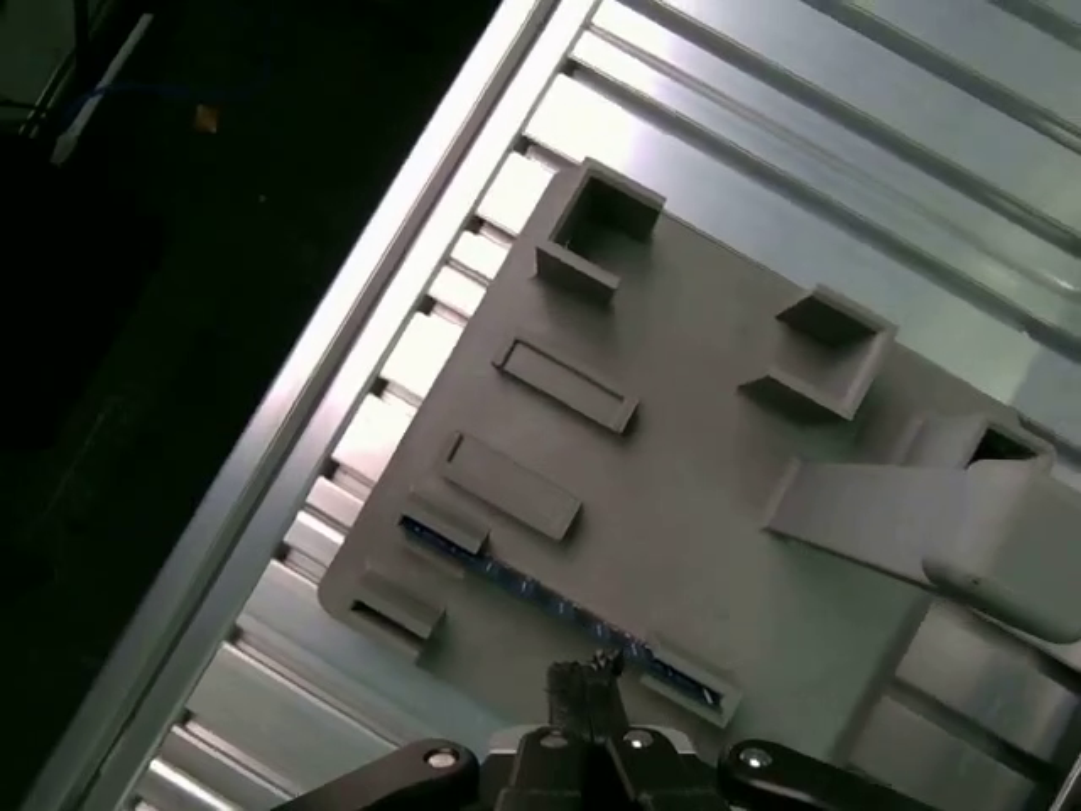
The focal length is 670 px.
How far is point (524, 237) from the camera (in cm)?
27.6
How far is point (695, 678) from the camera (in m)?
0.242
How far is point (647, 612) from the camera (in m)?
0.267
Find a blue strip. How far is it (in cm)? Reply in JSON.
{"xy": [494, 570], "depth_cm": 25.2}
